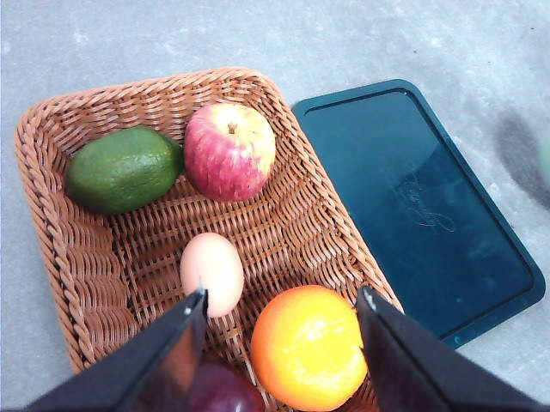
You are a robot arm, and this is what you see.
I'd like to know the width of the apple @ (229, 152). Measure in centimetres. 6.8 centimetres
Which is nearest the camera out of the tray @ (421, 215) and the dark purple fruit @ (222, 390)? The dark purple fruit
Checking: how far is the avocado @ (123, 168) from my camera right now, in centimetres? 27.1 centimetres
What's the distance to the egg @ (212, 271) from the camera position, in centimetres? 26.4 centimetres
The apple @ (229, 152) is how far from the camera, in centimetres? 27.5 centimetres
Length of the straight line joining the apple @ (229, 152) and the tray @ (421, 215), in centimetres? 20.9 centimetres
